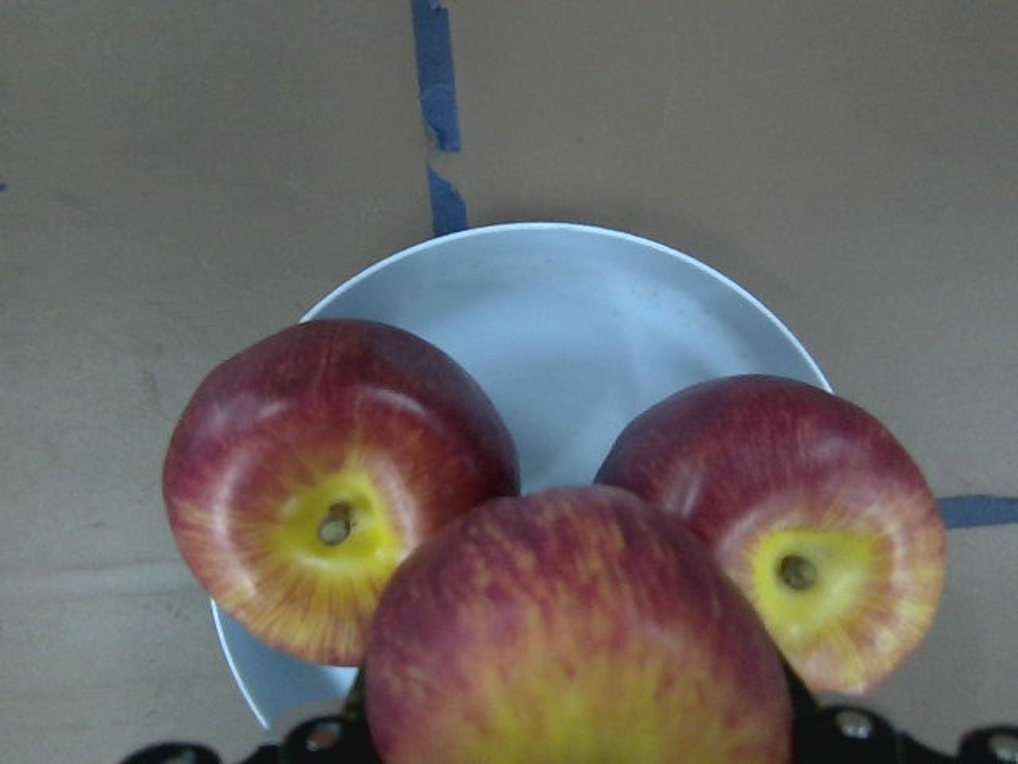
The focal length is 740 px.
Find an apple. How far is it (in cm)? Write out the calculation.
Position in the image: (341, 438)
Edges: (211, 594), (441, 350)
Size in pixels = √((441 - 211)² + (594 - 350)²) = 335 px
Real size ≈ 7.0 cm
Depth = focal length × real size / size in pixels = 740 × 7.0 / 335 = 15.5 cm
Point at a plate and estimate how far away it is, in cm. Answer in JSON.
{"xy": [578, 322], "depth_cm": 21.3}
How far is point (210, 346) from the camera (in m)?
0.22
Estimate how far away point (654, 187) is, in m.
0.21
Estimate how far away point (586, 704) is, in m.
0.10
